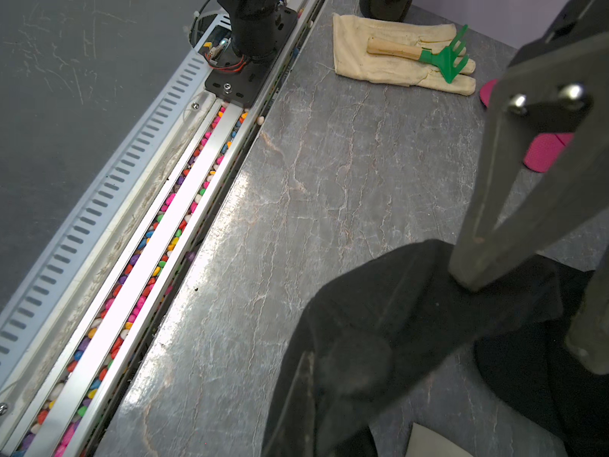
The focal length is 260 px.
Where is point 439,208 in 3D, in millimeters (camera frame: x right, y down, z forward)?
(191, -26, 353)

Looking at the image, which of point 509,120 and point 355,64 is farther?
point 355,64

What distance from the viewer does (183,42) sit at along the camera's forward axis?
0.392 metres

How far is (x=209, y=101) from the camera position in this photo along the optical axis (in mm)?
366

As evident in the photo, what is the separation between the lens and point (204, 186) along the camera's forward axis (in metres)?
0.336

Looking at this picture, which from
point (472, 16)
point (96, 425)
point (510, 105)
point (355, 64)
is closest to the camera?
point (510, 105)

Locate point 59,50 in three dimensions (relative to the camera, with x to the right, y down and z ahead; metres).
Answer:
(-0.340, -0.232, 0.365)

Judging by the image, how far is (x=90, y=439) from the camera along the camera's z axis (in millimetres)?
253

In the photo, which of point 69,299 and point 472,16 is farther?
point 472,16

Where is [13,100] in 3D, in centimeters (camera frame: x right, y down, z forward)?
(-37.0, -15.1, 33.7)

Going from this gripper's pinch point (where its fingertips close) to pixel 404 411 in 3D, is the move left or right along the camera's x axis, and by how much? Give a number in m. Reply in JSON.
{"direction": "right", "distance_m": 0.104}

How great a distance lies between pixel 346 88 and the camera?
15.72 inches

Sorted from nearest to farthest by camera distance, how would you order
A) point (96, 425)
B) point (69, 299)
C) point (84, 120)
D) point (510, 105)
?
point (510, 105), point (96, 425), point (69, 299), point (84, 120)

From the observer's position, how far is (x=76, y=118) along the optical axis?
33.9cm

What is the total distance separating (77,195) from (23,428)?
0.217m

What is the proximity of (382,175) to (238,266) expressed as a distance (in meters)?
0.227

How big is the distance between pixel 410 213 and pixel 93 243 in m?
0.389

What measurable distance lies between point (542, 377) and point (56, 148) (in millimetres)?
615

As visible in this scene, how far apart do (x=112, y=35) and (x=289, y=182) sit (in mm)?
337

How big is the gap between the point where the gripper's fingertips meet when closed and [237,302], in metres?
0.215

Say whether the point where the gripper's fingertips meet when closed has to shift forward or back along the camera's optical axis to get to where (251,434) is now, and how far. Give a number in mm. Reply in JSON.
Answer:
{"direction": "forward", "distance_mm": 164}

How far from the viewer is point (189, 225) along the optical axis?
317 mm

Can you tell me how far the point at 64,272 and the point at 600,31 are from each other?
0.413 meters

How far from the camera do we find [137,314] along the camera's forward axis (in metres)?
0.286

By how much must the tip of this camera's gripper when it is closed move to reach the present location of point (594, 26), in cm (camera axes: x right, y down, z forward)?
(7.0, -9.7, -3.5)

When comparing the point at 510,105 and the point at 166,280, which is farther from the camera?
the point at 166,280

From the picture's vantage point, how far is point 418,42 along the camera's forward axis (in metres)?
0.433
